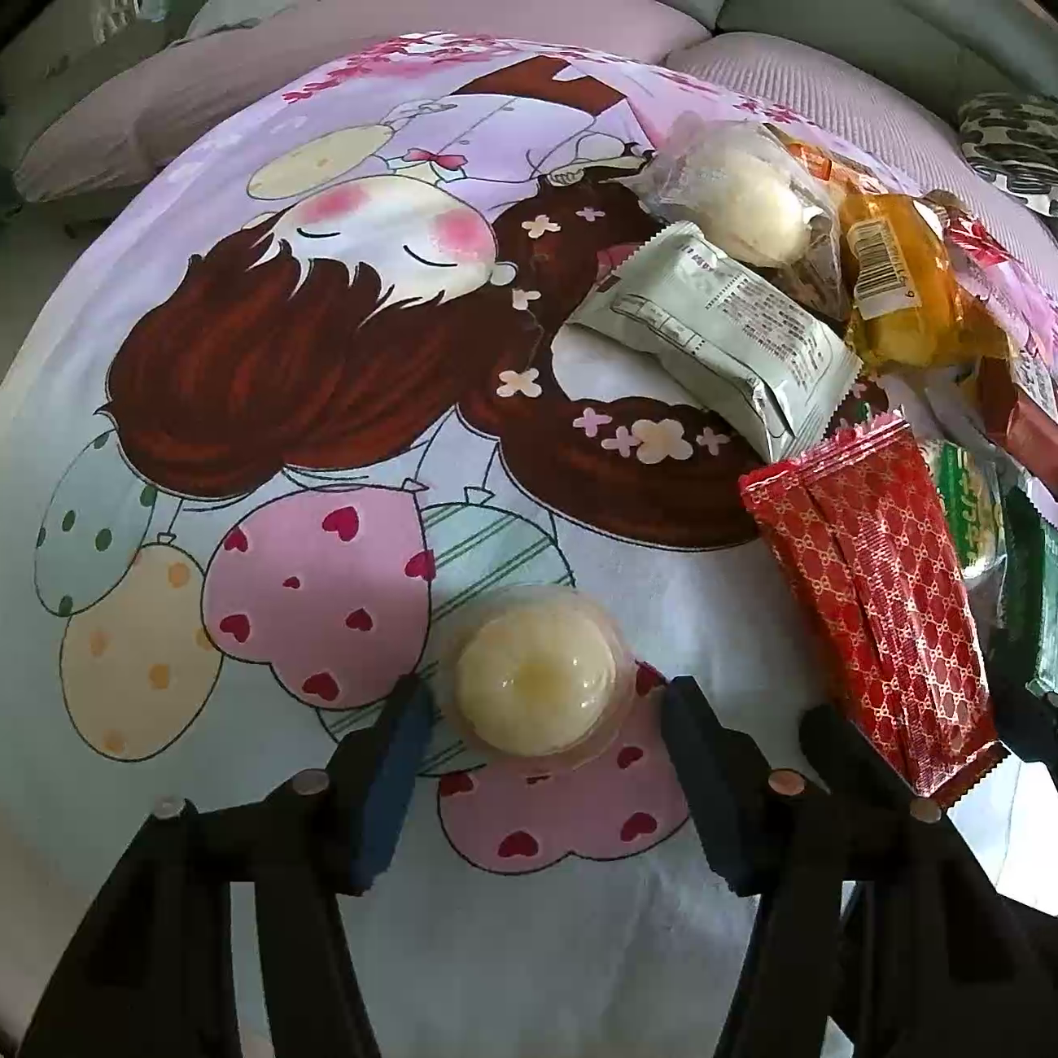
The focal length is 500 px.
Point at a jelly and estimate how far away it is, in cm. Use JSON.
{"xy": [536, 679], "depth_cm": 9.4}
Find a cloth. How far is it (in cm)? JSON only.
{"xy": [137, 455], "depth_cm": 11.6}
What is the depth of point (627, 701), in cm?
11.6
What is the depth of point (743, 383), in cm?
12.9
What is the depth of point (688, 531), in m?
0.13
